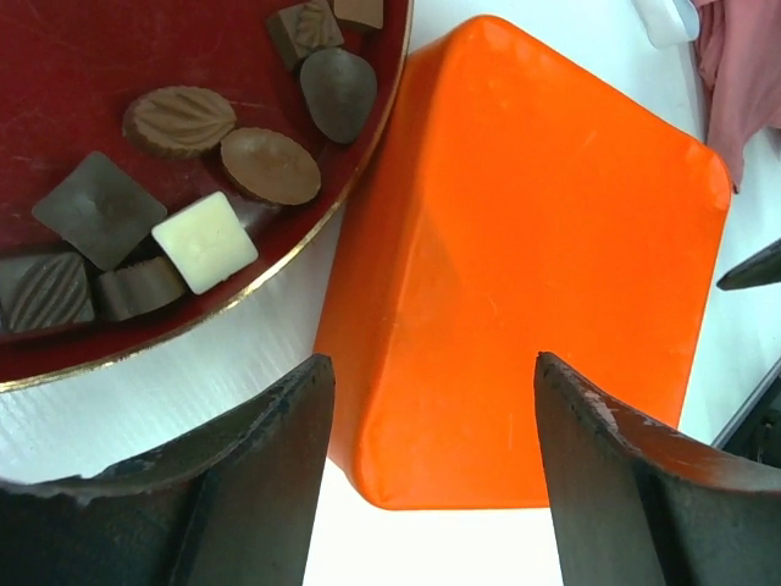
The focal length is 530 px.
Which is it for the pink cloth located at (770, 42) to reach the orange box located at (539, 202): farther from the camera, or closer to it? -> closer
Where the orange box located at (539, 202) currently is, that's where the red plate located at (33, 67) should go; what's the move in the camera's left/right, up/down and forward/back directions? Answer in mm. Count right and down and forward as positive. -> +168, +34, +49
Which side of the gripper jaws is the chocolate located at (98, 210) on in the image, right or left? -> left
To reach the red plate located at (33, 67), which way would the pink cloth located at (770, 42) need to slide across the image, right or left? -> left
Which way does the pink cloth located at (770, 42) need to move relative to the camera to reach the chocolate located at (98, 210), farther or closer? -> closer
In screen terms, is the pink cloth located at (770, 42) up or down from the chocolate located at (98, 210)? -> up
